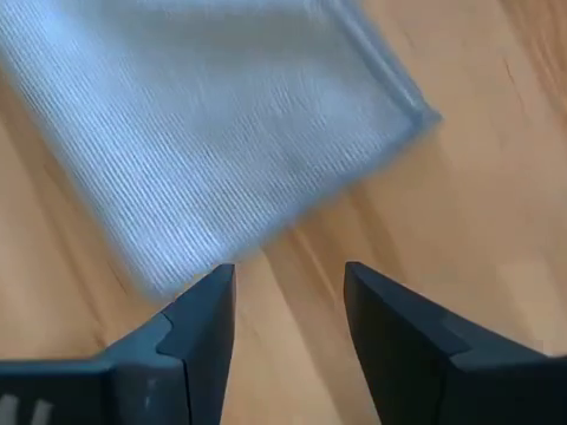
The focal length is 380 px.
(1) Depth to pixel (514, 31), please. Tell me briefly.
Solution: Pixel (514, 31) is at a depth of 15.8 centimeters.
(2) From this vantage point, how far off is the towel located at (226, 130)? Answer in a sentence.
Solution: The picture puts the towel located at (226, 130) at a depth of 17.1 centimeters.
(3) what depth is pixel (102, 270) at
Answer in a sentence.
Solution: Seen from the camera, pixel (102, 270) lies at a depth of 18.1 centimeters.
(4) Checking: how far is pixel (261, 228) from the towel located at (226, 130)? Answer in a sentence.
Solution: As the crow flies, pixel (261, 228) to the towel located at (226, 130) is 4.7 centimeters.
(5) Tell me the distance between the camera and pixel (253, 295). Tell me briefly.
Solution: The distance between the lens and pixel (253, 295) is 17.4 centimeters.
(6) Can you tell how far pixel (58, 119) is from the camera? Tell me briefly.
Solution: Pixel (58, 119) is at a depth of 17.9 centimeters.
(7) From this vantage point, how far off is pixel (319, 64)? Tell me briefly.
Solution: Pixel (319, 64) sits 16.6 centimeters from the camera.
